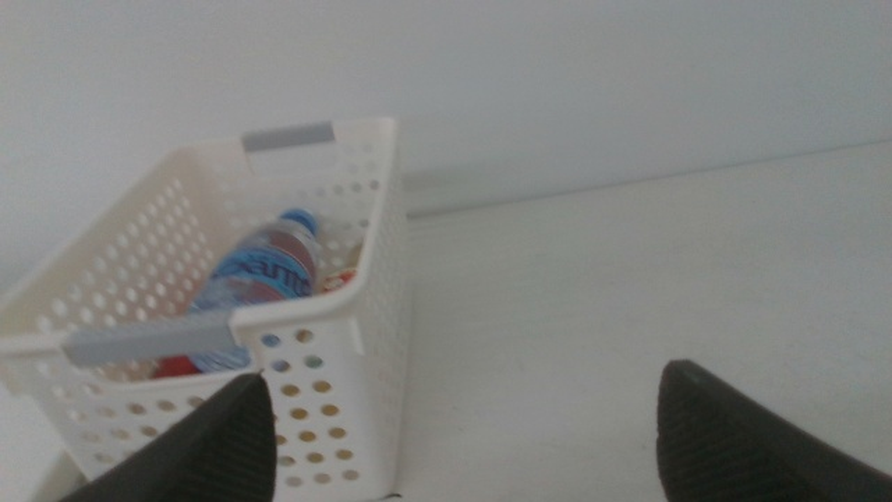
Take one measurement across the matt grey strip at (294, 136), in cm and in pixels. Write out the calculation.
True span ~ 6.9 cm
Edges: (243, 144), (331, 131)
Span in pixels = sqrt((331 - 243)**2 + (144 - 131)**2) = 89 px
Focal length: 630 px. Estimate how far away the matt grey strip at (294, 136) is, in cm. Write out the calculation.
Distance from the camera = focal length * true span / span in pixels = 630 * 6.9 / 89 = 48.8 cm
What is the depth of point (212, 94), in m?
0.575
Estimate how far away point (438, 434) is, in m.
0.381
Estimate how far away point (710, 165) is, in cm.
65.7
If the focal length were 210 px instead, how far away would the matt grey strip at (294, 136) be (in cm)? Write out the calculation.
Distance from the camera = focal length * true span / span in pixels = 210 * 6.9 / 89 = 16.3 cm
